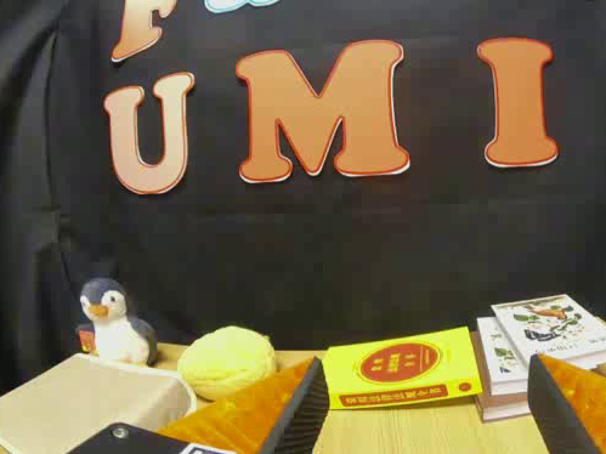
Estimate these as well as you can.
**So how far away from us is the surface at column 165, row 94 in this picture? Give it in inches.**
Approx. 34.0 inches.

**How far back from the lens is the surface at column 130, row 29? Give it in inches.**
Approx. 35.1 inches.

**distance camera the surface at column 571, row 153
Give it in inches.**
Approx. 24.9 inches.

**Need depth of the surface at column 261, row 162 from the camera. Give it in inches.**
Approx. 31.5 inches.

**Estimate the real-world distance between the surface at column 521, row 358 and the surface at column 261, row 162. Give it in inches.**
Approx. 24.4 inches.

